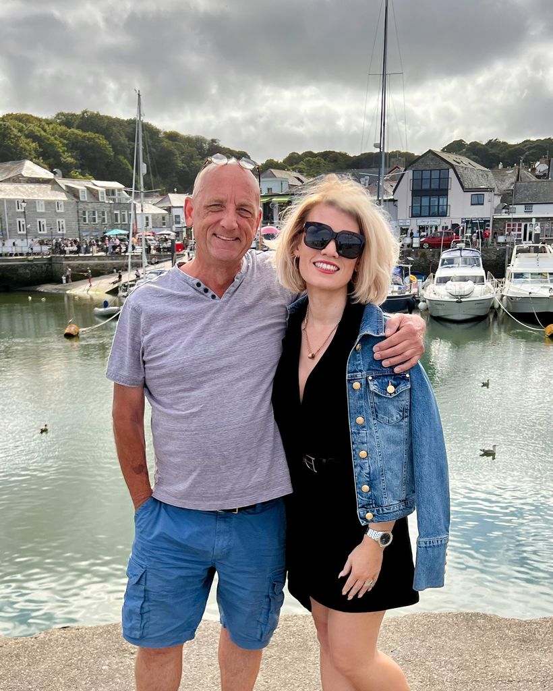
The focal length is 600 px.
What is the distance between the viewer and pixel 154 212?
6178 centimetres

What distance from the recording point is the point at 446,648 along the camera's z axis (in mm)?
3100

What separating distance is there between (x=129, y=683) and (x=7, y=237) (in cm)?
5507

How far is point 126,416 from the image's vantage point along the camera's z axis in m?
2.53

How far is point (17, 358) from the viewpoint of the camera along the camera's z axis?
19.8 meters

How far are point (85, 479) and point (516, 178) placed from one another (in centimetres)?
5774

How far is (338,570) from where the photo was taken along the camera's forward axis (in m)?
2.23

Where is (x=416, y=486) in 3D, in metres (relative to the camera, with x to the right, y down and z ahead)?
(0.50, 0.51, 2.18)

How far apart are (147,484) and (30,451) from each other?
9.16 metres

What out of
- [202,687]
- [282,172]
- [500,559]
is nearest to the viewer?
[202,687]

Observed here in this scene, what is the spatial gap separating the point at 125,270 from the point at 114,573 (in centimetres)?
3787

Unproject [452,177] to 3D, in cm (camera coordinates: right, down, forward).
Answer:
(1391, -1332, 4784)

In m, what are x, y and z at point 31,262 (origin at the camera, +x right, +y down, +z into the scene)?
(-17.21, -5.85, 42.44)

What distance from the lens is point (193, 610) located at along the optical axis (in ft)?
8.04

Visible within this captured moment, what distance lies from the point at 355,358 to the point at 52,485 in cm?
820

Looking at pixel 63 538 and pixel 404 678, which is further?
pixel 63 538

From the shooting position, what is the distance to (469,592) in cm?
572

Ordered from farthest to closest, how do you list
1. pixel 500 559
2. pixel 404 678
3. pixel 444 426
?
pixel 444 426 > pixel 500 559 > pixel 404 678

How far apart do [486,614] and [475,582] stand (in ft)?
8.68

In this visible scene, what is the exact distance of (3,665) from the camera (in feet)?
9.80

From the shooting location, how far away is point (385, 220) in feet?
7.90

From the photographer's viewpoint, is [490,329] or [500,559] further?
[490,329]

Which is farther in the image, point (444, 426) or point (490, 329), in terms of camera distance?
point (490, 329)
